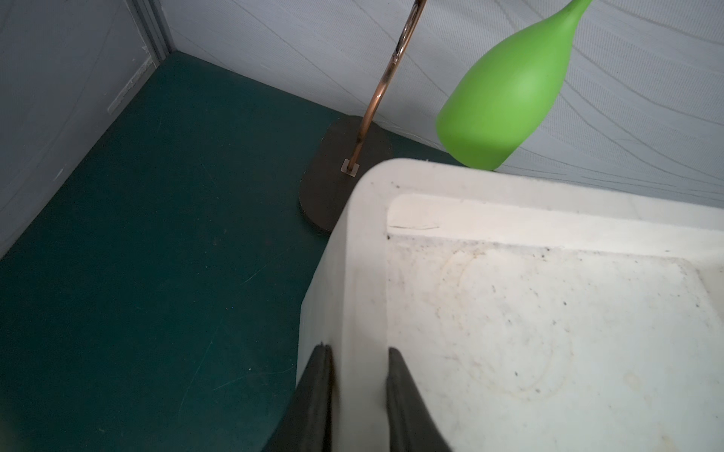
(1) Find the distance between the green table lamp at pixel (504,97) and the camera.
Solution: 20.1 centimetres
